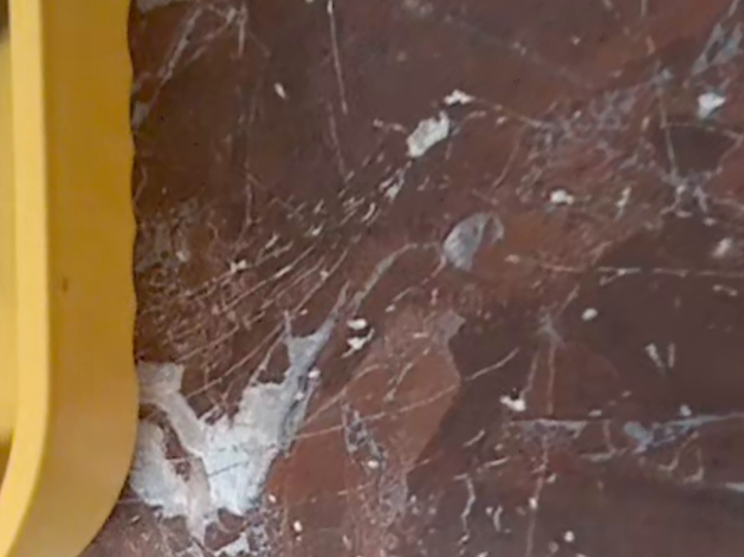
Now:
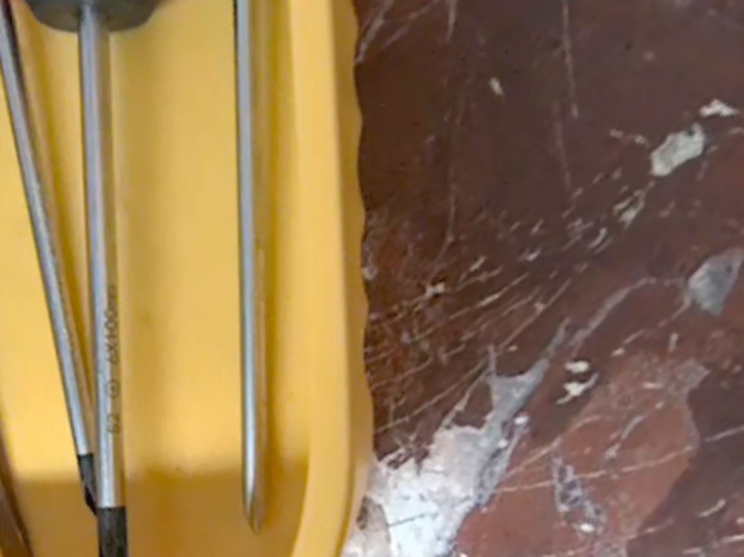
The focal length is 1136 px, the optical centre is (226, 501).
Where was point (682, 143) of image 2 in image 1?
[432, 128]
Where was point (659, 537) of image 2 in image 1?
[432, 467]
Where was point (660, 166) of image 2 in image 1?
[415, 148]
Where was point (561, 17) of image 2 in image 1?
[329, 29]
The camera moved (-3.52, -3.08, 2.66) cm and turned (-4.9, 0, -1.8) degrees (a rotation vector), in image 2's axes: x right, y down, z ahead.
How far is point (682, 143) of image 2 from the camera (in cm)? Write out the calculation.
Same point in image 1: (432, 128)
Lens distortion: small, but non-square pixels can throw off triangulation
Estimated depth ≈ 19.6 cm
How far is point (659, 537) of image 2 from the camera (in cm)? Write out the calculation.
Same point in image 1: (432, 467)
Lens distortion: small
Without the rotation = (432, 467) rotated by (4.9, 0, 1.8) degrees = (436, 376)
Shift in x = 436 - 659 = -223 px
Pixels from centre = 436 - 226 = 210 px
Depth = (focal length * move right - pixels from centre * move ahead) / shift = (1136 * (-3.52) - 210 * 2.66) / (-223) = (-3998.72 - 558.6) / (-223) = -4557.32 / (-223) = 20.4 cm
